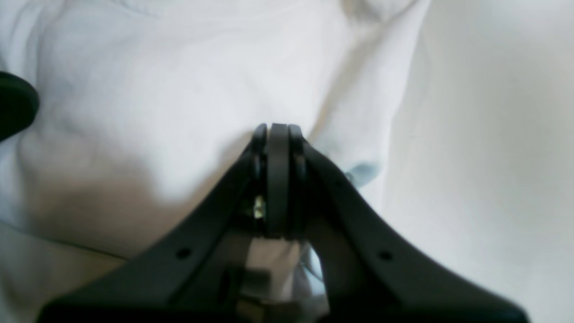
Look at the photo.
If you stretched a string from point x=456, y=221 straight to point x=418, y=109, how long would it be (millimetres)? Format: JSON
=> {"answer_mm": 61}
How far into the scene is point x=46, y=126, counting from the camera (millimetres)? Format: JSON
=> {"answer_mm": 127}
From where this photo was taken, how far away is point x=418, y=109 (millimetres)? Format: JSON
=> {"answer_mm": 143}
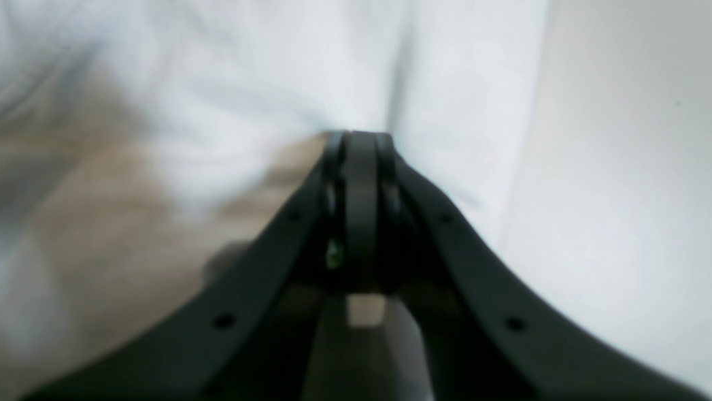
If you stretched a string from point x=502, y=139 straight to point x=495, y=75, how long would it be (millimetres)? Format: JSON
=> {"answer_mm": 24}
How far into the scene is point x=281, y=233, counting from the camera (millimetres)? Format: JSON
=> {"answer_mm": 80}
From where this photo was taken, how far away is point x=528, y=227 (millimetres)? Format: JSON
=> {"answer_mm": 135}
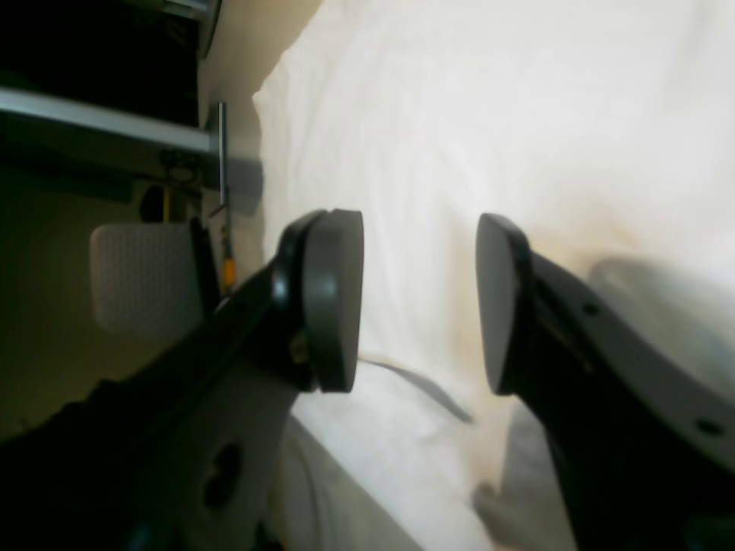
If you stretched a string from point x=539, y=211 straight to point x=396, y=48, how long would it be (millimetres)? Format: JSON
=> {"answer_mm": 167}
How far into the scene is point x=360, y=74, counting from the camera (millimetres)? Format: JSON
=> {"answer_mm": 325}
From where this photo was taken, how far away is point x=413, y=448 (millimetres)? Format: JSON
=> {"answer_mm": 264}
